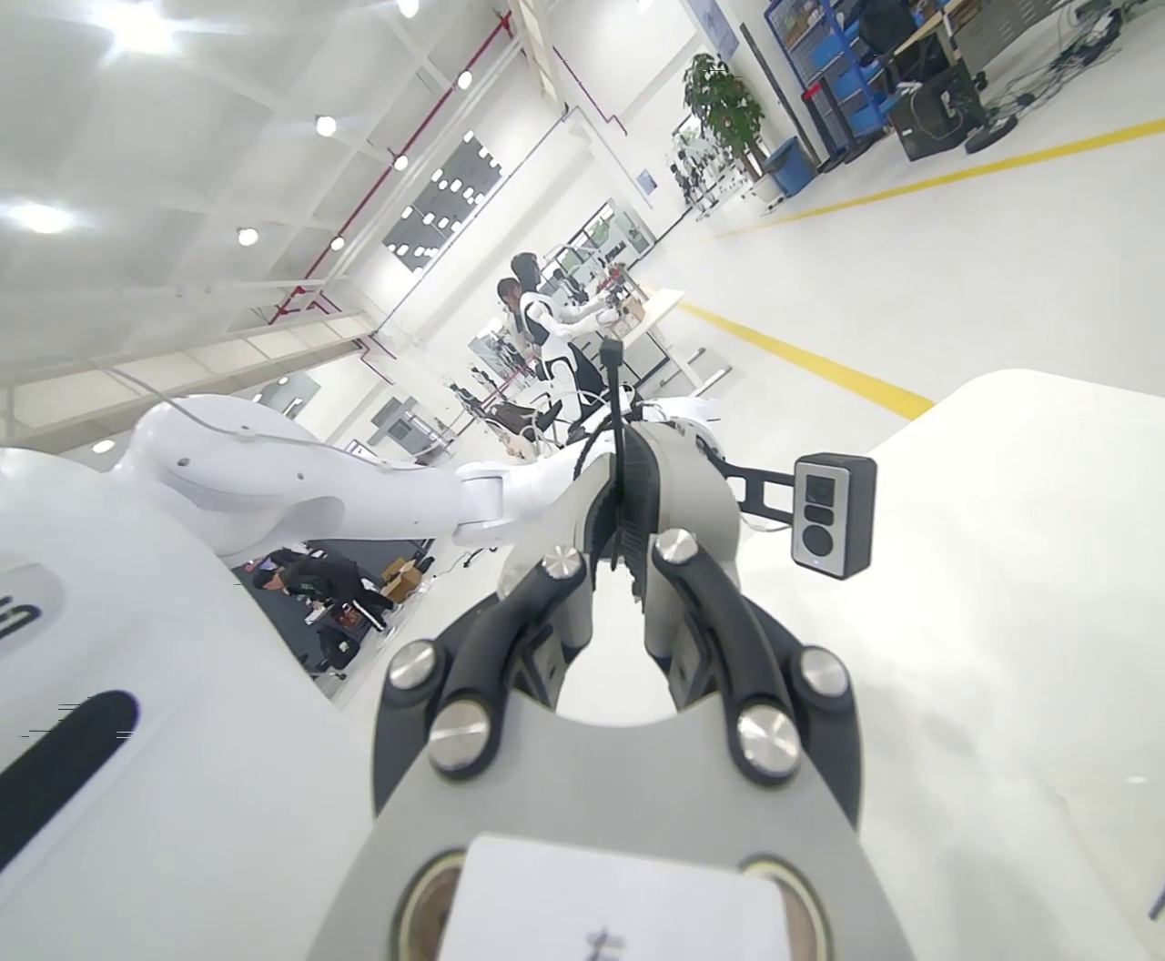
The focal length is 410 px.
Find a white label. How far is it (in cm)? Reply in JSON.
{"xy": [528, 899], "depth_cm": 4.5}
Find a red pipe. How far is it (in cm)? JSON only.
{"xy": [503, 25], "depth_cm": 547.0}
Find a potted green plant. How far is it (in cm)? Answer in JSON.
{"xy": [717, 98], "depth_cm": 435.6}
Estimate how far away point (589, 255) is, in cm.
621.0
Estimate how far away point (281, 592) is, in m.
3.85
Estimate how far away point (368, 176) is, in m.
5.62
